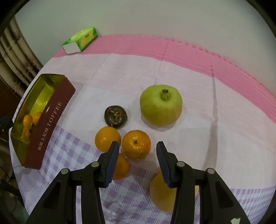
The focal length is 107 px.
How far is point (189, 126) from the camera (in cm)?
16.8
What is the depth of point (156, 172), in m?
0.14
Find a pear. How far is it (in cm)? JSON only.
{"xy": [160, 105], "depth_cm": 12.6}
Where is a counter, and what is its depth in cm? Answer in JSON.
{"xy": [190, 83], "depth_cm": 20.6}
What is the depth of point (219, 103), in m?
0.18
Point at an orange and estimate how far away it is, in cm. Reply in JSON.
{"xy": [136, 144], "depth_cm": 13.3}
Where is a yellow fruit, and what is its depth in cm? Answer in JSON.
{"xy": [161, 193], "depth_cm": 9.7}
